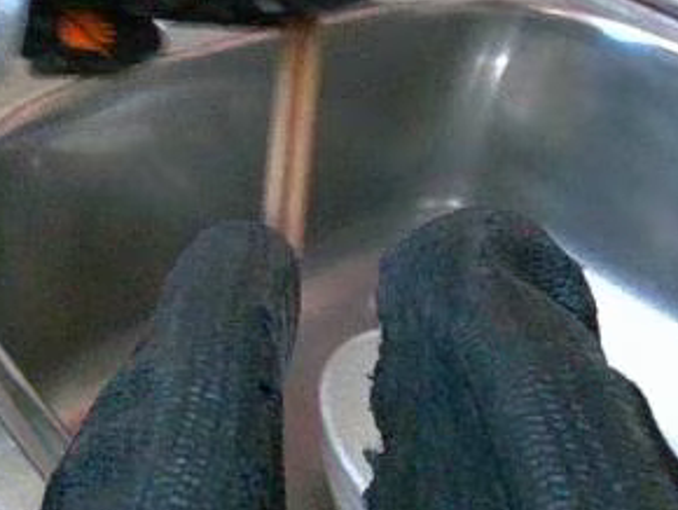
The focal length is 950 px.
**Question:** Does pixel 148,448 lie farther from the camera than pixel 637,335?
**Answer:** No.

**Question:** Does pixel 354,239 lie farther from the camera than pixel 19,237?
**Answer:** Yes.

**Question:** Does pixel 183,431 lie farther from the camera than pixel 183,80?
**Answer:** No.

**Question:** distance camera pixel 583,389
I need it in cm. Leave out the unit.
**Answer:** 7.0

